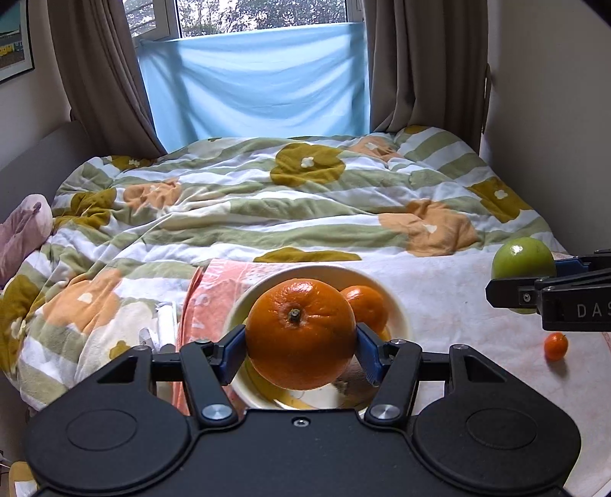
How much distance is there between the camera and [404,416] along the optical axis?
58mm

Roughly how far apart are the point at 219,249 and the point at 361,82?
1153 millimetres

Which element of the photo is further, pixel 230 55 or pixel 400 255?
pixel 230 55

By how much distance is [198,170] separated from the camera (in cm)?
104.0

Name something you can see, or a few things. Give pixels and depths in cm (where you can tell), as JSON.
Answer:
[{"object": "cream bowl", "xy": [397, 306], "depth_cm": 29.9}, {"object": "floral duvet", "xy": [267, 199], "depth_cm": 82.9}, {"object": "white towel", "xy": [458, 306], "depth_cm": 32.9}, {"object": "pink patterned cloth", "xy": [217, 290], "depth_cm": 37.7}, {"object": "tiny orange fruit", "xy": [555, 346]}]

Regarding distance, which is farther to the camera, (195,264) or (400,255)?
(195,264)

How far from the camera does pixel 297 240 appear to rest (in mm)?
726

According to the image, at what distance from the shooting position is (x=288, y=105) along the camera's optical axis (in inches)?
51.51

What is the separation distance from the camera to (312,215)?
2.607ft

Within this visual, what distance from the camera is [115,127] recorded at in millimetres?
1121

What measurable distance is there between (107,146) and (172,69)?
1.761ft

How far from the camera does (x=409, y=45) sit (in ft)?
2.792

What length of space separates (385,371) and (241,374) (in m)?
0.203

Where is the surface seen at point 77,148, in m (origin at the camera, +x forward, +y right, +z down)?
(1.015, -1.127, -0.589)

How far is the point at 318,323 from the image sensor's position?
12.6 cm

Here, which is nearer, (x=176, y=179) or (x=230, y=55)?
(x=176, y=179)

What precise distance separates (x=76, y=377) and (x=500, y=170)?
178.9cm

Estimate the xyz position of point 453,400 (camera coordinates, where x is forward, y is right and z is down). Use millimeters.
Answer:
(59, 39, 34)
